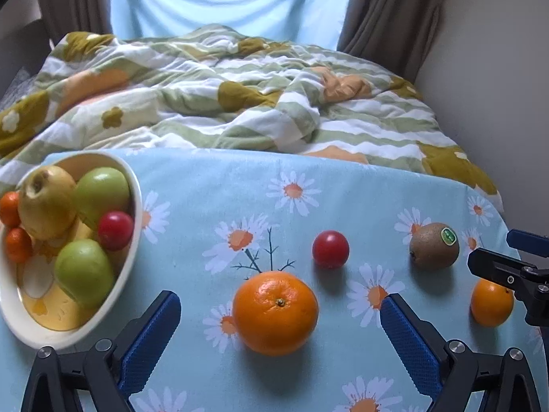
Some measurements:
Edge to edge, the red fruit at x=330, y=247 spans 3 centimetres.
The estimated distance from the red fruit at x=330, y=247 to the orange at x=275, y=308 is 7 centimetres.
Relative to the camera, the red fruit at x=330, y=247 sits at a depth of 19 centimetres.
